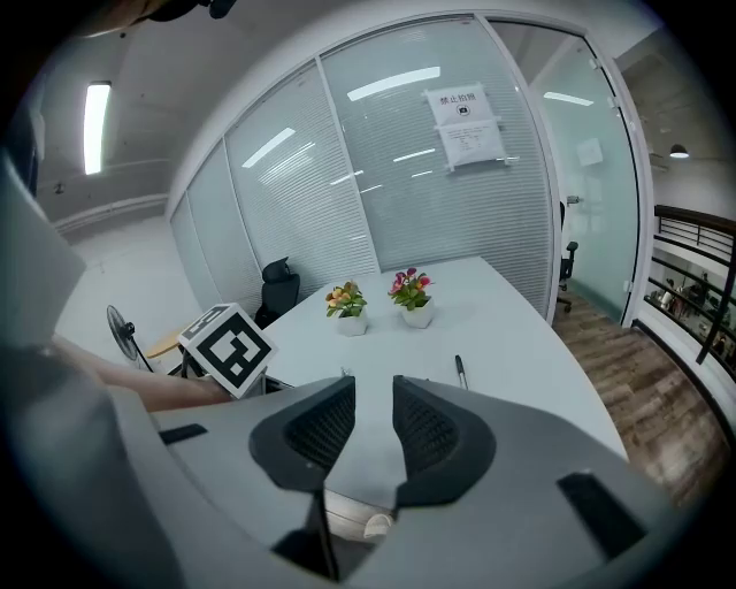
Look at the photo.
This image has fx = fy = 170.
Input: Looking at this photo, what's the depth of the spot at column 337, row 381? Measure in mm. A rough figure will do. Don't use digits.
Output: ninety-seven millimetres
Input: the spot at column 447, row 328 vs the spot at column 449, row 289, which is further away
Output: the spot at column 449, row 289
Input: Say the depth of the spot at column 254, row 330. Measure in mm. A rough figure will do. Don't use digits.
Output: one hundred fifty-two millimetres
Input: If I'm looking through this camera, how far away is the spot at column 403, row 422? Measure in mm. A rough figure will do. Don't use digits.
Output: ninety-one millimetres
